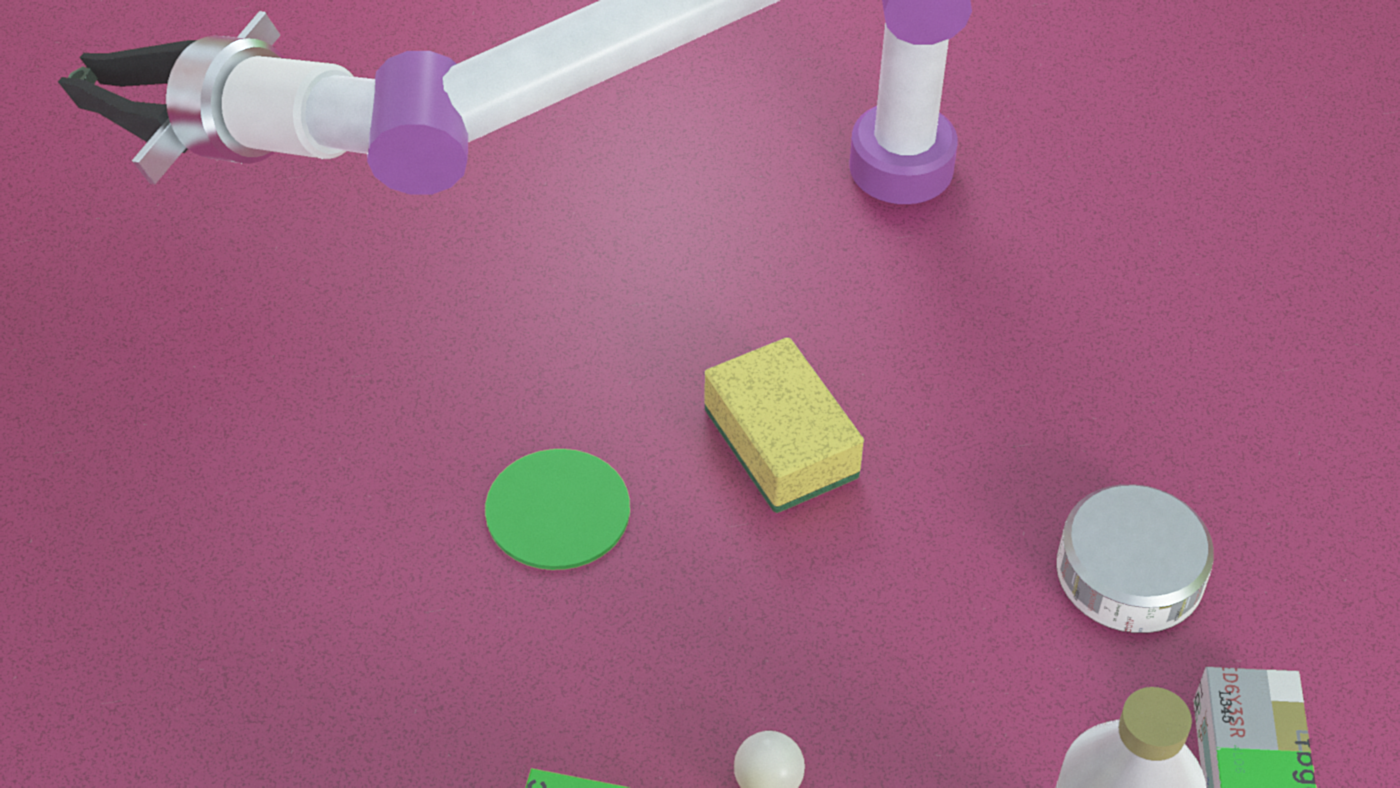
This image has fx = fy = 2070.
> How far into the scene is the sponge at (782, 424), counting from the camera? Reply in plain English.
4.0 ft or so.
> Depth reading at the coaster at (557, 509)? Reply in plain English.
Close to 4.0 ft.
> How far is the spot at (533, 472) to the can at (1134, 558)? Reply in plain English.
Somewhere around 1.2 ft.
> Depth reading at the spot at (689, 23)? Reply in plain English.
That's 3.8 ft.
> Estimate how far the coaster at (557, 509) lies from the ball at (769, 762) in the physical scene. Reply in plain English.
I get 0.7 ft.
